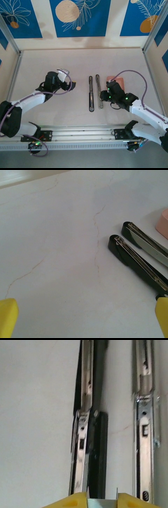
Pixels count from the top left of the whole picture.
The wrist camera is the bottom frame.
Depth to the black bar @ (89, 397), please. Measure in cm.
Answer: approx. 21.6 cm
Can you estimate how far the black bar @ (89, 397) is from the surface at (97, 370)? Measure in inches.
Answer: approx. 1.2 in
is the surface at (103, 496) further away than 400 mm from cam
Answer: no
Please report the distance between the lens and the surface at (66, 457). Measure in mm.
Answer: approx. 248 mm
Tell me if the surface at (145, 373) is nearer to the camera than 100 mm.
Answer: no
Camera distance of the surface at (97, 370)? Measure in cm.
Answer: approx. 21.9 cm
